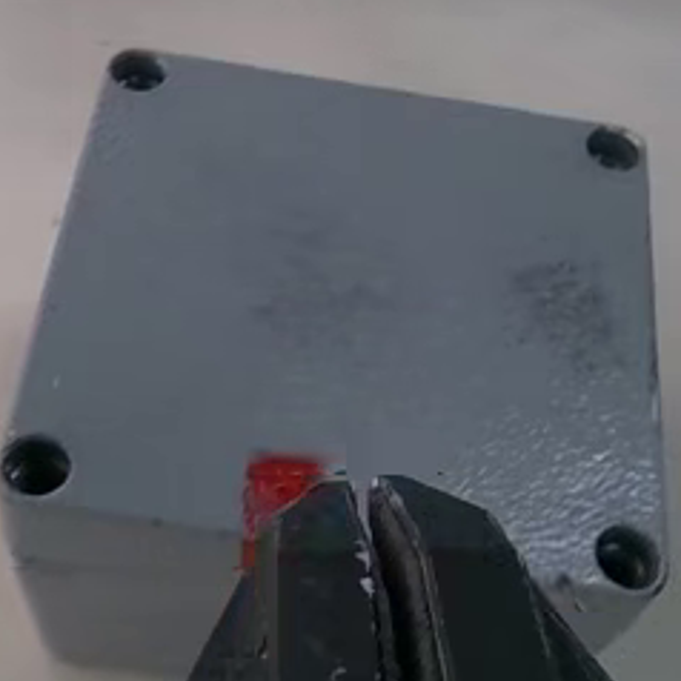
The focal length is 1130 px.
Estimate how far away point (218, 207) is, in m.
0.137
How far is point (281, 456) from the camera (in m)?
0.120
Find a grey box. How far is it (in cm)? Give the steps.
Pixel: (359, 278)
Edge pixels: (27, 360), (653, 360)
Size in pixels = 653 - 27 = 626 px
Real size: about 7.2 cm
Depth = focal length * real size / size in pixels = 1130 * 7.2 / 626 = 13.0 cm
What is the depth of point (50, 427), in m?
0.120
